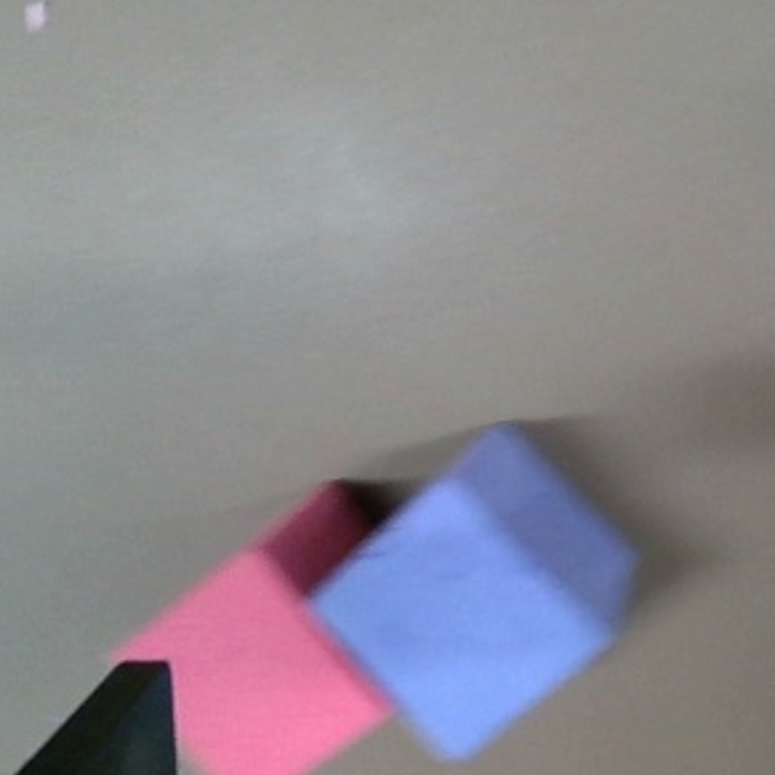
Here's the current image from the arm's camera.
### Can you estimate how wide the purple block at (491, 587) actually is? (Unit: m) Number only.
0.08

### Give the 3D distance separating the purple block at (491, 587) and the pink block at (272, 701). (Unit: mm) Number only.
75

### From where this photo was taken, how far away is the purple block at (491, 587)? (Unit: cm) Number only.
27

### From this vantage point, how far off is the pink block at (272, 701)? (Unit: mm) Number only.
288

